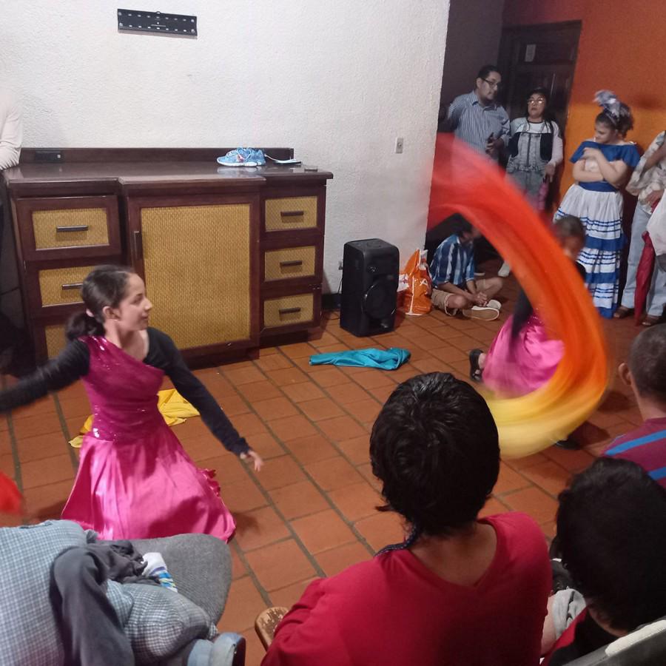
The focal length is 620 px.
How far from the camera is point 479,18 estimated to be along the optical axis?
20.5 ft

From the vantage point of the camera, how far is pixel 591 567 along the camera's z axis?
1036 millimetres

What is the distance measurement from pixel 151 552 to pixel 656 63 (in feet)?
16.7

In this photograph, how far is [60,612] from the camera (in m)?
0.83

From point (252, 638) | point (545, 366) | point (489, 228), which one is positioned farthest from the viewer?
point (545, 366)

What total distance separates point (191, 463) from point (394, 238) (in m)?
3.05

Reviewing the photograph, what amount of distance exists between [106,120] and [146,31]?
0.55 meters

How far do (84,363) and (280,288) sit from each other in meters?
1.99

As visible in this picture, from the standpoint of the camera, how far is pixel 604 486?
106 centimetres

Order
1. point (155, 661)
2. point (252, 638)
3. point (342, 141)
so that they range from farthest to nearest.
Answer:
point (342, 141) > point (252, 638) > point (155, 661)

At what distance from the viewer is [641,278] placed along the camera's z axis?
471 centimetres

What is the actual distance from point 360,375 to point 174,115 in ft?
6.40

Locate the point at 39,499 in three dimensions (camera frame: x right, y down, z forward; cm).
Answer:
(-114, 64, 241)

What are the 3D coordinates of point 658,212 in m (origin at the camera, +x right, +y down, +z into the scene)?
(2.25, -0.83, 4.30)

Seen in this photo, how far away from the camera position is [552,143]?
213 inches

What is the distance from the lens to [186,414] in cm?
310

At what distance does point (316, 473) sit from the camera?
8.82ft

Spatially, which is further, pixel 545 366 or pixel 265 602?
pixel 545 366

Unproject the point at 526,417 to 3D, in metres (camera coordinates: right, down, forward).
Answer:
(0.78, 0.34, 2.51)

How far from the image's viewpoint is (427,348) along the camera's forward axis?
4098 mm

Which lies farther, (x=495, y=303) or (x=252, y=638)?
(x=495, y=303)

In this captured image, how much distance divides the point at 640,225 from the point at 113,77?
3.82 m

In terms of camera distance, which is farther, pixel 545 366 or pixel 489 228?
pixel 545 366
